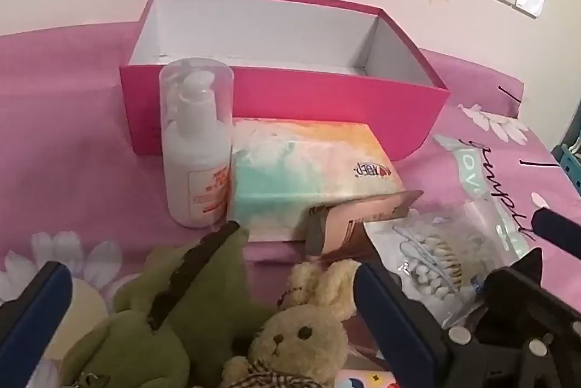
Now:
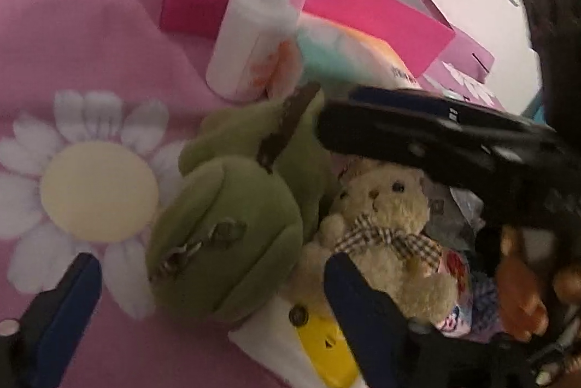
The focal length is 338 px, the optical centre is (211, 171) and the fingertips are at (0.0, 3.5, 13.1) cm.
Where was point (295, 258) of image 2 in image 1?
out of view
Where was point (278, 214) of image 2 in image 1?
[144, 370]
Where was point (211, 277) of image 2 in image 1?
out of view
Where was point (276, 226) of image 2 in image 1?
[134, 382]
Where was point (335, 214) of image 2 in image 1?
[239, 356]
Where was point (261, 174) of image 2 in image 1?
[140, 333]
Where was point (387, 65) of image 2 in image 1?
[351, 164]
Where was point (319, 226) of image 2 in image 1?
[224, 366]
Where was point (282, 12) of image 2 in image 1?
[206, 147]
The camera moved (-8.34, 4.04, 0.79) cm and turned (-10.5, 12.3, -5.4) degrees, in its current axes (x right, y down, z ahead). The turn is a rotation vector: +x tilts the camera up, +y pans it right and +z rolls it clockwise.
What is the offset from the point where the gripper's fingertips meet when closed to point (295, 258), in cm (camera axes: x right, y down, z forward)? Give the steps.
Same point in image 1: out of view, so can't triangulate
Depth ~ 11.1 cm
Right of the camera ~ 2.9 cm
Down from the camera ~ 3.0 cm
Offset = (right, down, depth) - fingertips = (2.9, 3.0, 11.1) - (0.0, 3.5, 13.1) = (2.9, -0.5, -2.0) cm
Between the fingers? maybe
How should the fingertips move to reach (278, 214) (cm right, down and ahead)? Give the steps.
Same point in image 1: (144, 370)
Lens distortion: significant, but it mostly cancels in the depth
With the camera's turn undone = (144, 370) rotated by (10.5, -12.3, 5.4) degrees = (58, 294)
Disparity in x = 58 - 278 = -220 px
Pixels from centre = 58 - 211 = -153 px
Depth = (focal length * move right - pixels from centre * move ahead) / disparity = (338 * (-8.34) - (-153) * 0.79) / (-220) = (-2818.92 - (-120.87)) / (-220) = -2698.05 / (-220) = 12.3 cm
Right of the camera = (x - centre x) * depth / focal length = (278 - 211) * 12.3 / 338 = 2.4 cm
Down from the camera = (y - centre y) * depth / focal length = (214 - 171) * 12.3 / 338 = 1.6 cm
Offset = (right, down, depth) - fingertips = (2.4, 1.6, 12.3) - (0.0, 3.5, 13.1) = (2.4, -1.9, -0.8) cm
Between the fingers? no
